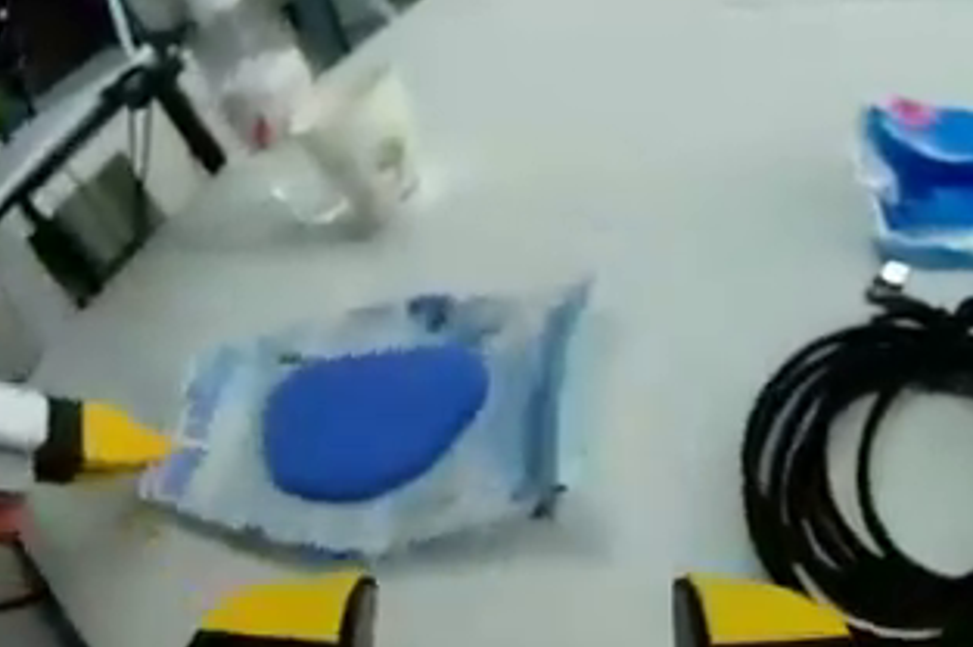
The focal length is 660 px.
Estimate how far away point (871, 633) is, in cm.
13.1
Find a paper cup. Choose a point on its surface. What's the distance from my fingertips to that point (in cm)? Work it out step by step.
Where the fingertips would meet: at (559, 534), depth ≈ 12.8 cm
Paper cup: at (355, 129), depth ≈ 34.1 cm
Ahead = object depth - fingertip depth = 34.1 - 12.8 = 21.3 cm
Right of the fingertips ≈ -9.1 cm
Down from the fingertips ≈ -12.8 cm
Straight-line distance = √(ahead² + right² + down²) = √(21.3² + (-9.1)² + (-12.8)²) = 26.5 cm
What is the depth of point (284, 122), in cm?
37.9
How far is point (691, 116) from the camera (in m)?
0.36
